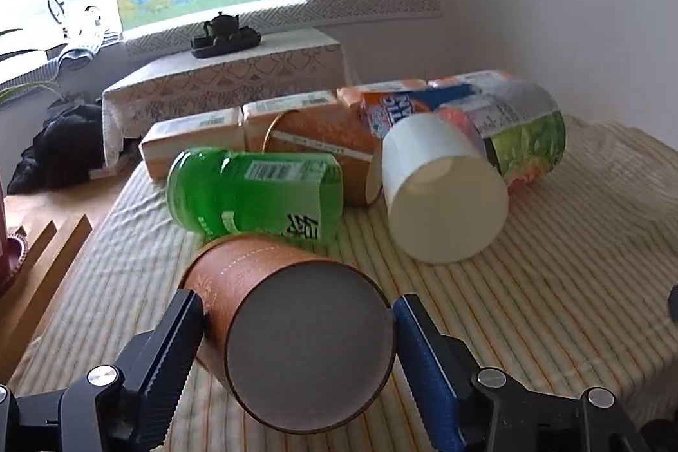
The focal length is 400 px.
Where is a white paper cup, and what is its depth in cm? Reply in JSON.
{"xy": [443, 193], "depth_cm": 21.4}
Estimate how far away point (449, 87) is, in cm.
35.5
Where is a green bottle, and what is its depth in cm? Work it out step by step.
Position in the image: (218, 190)
Edge pixels: (166, 190), (343, 198)
Size in the image = √((343 - 166)² + (198 - 190)²) = 177 px
True size ≈ 12.4 cm
Depth = focal length × true size / size in the image = 400 × 12.4 / 177 = 28.0 cm
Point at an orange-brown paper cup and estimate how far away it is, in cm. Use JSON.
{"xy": [301, 330], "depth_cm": 10.1}
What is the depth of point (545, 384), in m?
0.145
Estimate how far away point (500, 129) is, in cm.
25.0
